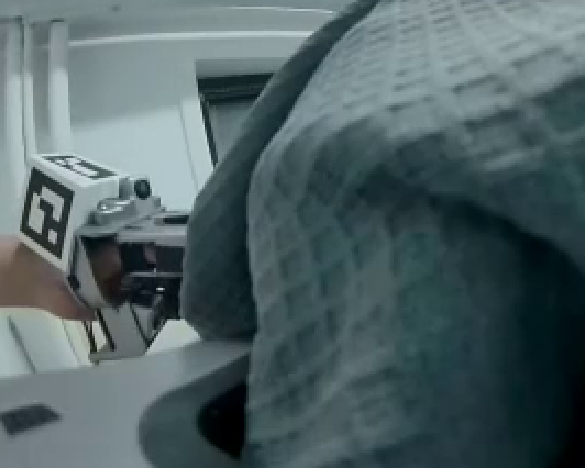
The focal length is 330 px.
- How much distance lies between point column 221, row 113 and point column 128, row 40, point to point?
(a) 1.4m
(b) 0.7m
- b
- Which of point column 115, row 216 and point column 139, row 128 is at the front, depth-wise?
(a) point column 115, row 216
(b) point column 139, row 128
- a
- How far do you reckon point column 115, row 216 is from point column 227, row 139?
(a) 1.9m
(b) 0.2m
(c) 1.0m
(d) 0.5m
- a
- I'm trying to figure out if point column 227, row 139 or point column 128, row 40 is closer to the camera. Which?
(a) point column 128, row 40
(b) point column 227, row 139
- a
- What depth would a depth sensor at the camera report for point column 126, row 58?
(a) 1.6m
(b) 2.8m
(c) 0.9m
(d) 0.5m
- a
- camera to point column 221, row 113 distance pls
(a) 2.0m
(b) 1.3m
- a
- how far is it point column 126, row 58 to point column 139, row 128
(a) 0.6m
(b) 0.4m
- b
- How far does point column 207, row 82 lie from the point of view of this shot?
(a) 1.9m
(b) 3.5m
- a
